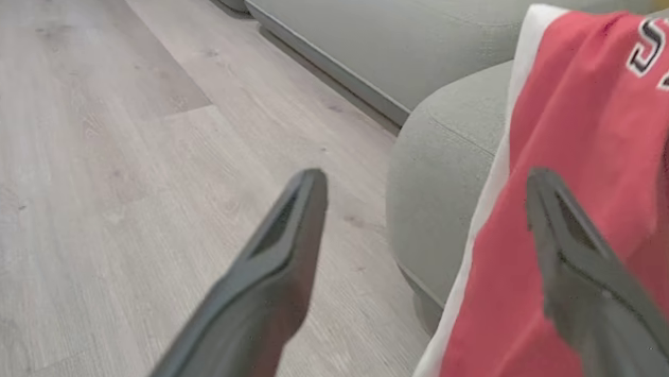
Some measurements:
quick q: the point at x=288, y=53 farther from cam than the point at x=303, y=243?
Yes
Camera distance of the point at x=18, y=376 (centimetres)? Tell me briefly.
Roughly 77.8 cm.
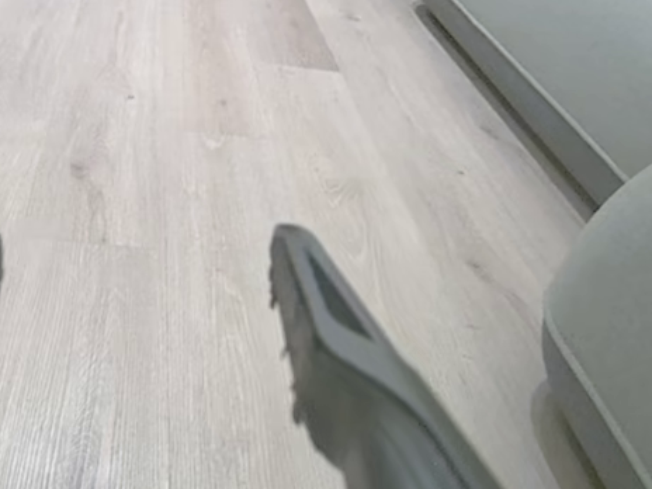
quick q: the point at x=604, y=48 farther from cam than the point at x=207, y=54?
No
Camera distance of the point at x=597, y=468 (centimetres)? Tell me briefly.
Roughly 71.0 cm.
